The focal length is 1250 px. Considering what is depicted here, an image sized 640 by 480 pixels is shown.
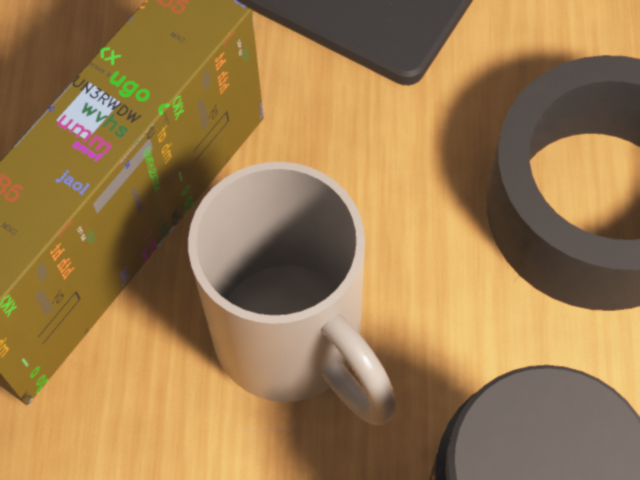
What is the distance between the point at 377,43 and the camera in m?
0.595

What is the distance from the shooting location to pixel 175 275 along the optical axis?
0.561 metres

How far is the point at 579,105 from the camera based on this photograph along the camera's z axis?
1.837ft

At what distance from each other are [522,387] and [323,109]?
222 mm

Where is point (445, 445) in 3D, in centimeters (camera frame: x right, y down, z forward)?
(4.3, 7.0, 42.6)

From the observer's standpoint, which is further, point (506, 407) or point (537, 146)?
point (537, 146)

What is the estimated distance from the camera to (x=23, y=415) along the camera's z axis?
53.6 cm

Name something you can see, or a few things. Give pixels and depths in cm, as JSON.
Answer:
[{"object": "mug", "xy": [286, 268], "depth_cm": 55.8}]

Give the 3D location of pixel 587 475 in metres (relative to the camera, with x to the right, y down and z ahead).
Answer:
(0.087, 0.076, 0.403)

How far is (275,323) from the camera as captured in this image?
1.464 ft

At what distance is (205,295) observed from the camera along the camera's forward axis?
457 mm

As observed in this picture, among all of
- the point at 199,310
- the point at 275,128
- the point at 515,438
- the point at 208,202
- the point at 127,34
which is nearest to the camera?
the point at 515,438

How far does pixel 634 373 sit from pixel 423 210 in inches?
4.67

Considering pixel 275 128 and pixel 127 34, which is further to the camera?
pixel 275 128

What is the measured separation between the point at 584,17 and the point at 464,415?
0.275 m

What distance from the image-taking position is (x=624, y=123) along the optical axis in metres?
0.574

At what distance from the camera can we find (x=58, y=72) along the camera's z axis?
1.985 ft

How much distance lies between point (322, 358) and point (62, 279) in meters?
0.108
